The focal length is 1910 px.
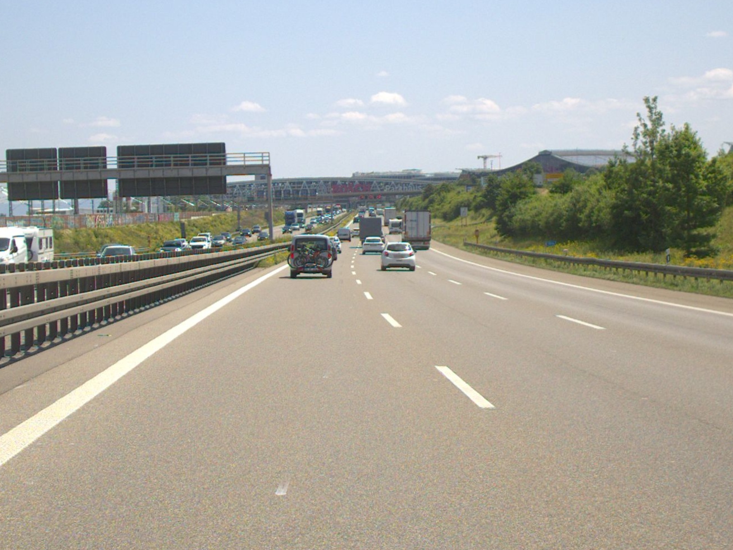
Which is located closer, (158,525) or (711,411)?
(158,525)

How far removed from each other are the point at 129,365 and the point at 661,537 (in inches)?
540

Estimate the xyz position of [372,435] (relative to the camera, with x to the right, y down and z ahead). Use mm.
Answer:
(48, 1259, 15138)

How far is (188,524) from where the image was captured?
10.3m

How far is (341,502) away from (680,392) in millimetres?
9192

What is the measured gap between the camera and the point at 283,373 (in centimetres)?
2199

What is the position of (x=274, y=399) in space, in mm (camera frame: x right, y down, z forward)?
(-886, 1193, 18381)

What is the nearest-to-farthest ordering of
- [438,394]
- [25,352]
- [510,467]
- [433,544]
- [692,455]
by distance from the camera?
[433,544]
[510,467]
[692,455]
[438,394]
[25,352]

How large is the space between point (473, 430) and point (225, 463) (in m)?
2.92

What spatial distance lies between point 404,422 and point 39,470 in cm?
457

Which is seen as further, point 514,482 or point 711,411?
point 711,411

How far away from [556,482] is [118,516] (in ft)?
10.1

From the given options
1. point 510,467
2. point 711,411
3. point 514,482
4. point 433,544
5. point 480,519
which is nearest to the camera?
point 433,544

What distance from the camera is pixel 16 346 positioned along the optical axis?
24.9 metres

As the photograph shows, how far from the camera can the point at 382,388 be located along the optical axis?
19.6m

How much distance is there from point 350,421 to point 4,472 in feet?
14.6

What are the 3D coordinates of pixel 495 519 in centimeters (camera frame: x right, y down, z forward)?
(72, 135, 1068)

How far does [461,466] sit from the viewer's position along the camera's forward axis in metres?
13.1

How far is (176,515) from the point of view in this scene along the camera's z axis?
10.6m

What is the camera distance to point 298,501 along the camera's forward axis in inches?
443

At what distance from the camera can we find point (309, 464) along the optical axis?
13260 millimetres

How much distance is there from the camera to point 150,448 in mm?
13980

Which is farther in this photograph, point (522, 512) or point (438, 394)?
point (438, 394)
